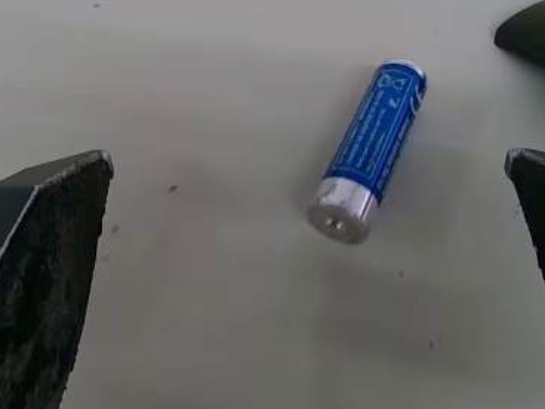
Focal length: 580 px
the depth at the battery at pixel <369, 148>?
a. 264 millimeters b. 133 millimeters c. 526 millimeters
b

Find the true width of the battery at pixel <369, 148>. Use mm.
13 millimeters

